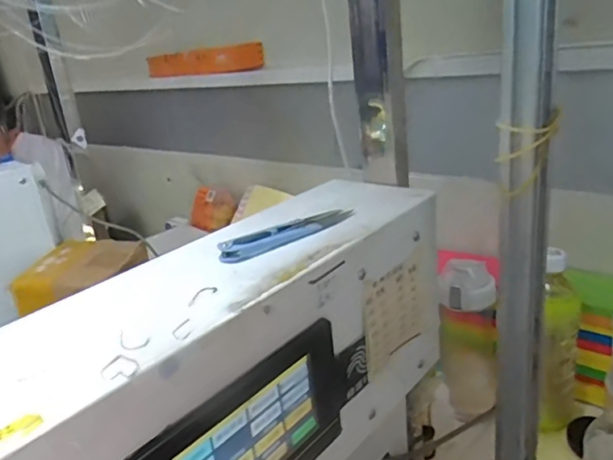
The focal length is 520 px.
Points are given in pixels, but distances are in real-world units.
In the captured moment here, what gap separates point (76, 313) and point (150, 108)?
82.9 centimetres

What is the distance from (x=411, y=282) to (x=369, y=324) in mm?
55

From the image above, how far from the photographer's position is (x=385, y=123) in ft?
1.28

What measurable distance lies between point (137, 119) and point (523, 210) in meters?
0.89

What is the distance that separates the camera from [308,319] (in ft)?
0.95

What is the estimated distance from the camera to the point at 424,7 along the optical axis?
0.59m

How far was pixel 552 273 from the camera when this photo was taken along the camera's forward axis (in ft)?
1.73

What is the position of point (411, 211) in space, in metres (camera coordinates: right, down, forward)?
(0.073, -0.013, 0.359)

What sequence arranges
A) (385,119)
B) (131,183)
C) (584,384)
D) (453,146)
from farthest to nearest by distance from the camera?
(131,183), (453,146), (584,384), (385,119)

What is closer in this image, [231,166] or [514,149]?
[514,149]

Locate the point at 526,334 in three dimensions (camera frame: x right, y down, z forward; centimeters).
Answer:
(14.7, 7.0, 34.8)

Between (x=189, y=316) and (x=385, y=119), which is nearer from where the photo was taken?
(x=189, y=316)

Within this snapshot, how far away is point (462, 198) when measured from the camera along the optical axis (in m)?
0.67

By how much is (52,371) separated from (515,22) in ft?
0.93

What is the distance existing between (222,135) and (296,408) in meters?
0.76

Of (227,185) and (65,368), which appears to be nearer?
(65,368)

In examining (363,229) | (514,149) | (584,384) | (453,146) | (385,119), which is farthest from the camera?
(453,146)

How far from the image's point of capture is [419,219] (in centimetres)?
37.3

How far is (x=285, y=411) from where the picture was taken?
286mm

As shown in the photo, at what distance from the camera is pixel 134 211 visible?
123.9 cm

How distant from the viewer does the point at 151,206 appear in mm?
1186

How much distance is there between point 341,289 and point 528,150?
13.3cm

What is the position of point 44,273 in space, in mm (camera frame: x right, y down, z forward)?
(-328, 54, 652)
